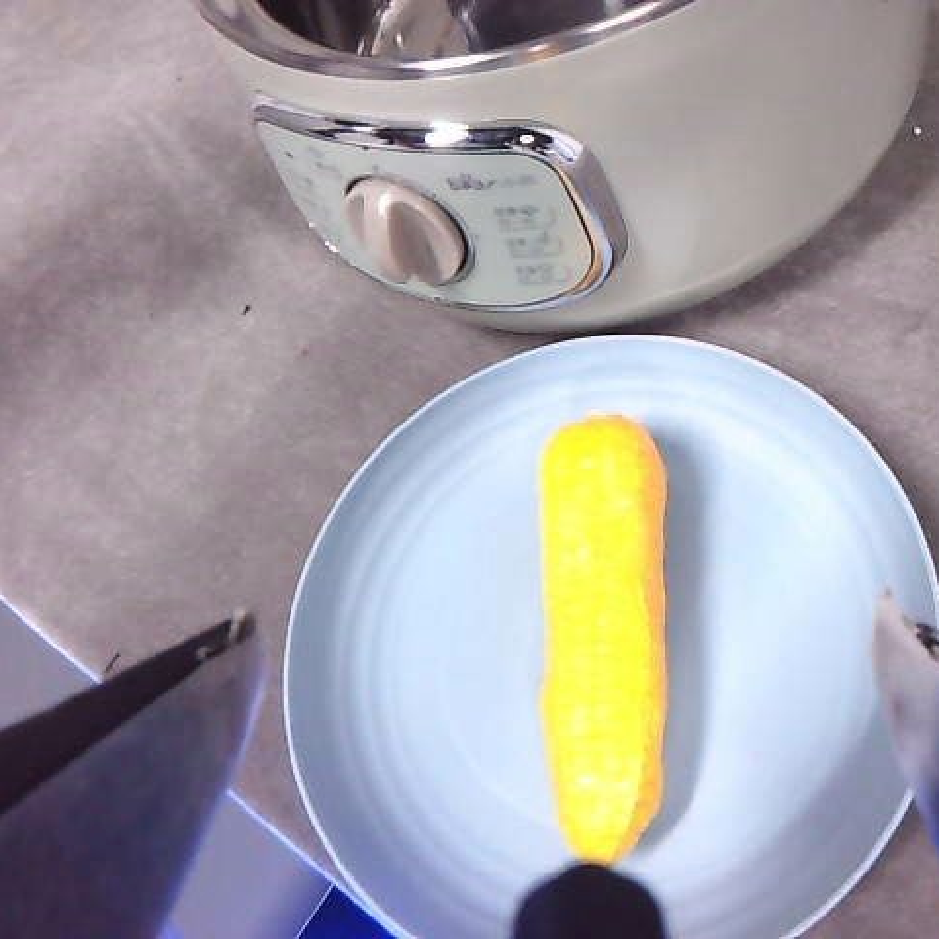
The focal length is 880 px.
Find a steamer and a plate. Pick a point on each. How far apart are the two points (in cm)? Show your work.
Steamer: at (716, 177), depth ≈ 26.2 cm
Plate: at (403, 646), depth ≈ 29.8 cm
Difference across the image ≈ 17.7 cm
Depth difference = 29.8 - 26.2 = 3.6 cm
Total distance = √(difference across the image² + depth difference²) = √(17.7² + 3.6²) = 18.1 cm
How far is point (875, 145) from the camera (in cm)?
30.1
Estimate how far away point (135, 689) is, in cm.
8.4
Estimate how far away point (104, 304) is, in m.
0.416
